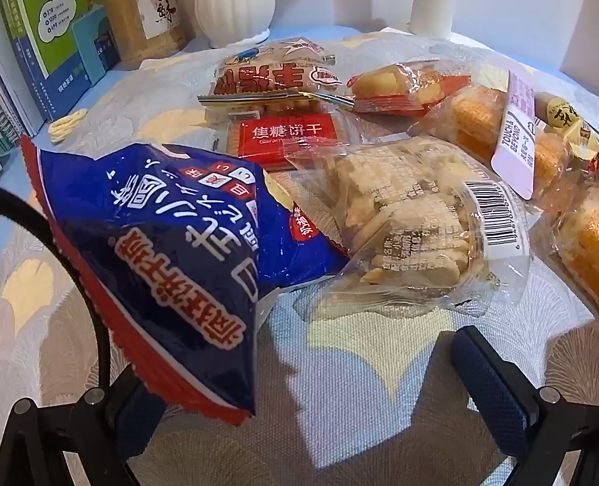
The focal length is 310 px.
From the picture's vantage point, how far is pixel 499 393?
0.067 meters

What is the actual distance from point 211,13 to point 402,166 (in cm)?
29.1

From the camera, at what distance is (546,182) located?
119mm

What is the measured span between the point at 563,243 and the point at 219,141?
0.199 meters

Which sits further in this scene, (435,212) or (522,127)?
(522,127)

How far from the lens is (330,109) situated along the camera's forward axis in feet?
0.547

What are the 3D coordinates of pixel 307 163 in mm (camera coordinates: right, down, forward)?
(4, -37, 140)

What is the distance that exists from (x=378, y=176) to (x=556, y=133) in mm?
134

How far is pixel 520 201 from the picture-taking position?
0.095m

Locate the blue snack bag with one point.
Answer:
(177, 238)

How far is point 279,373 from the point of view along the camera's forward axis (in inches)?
4.00

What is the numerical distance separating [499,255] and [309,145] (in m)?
0.102

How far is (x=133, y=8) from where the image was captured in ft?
0.771

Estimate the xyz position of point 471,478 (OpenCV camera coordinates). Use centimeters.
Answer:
(6.0, 8.5, 7.1)

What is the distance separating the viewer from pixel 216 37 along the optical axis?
11.07 inches

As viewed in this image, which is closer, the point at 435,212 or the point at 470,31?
the point at 435,212

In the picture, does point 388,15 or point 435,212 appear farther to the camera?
point 388,15

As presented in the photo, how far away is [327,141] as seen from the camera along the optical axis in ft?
0.495
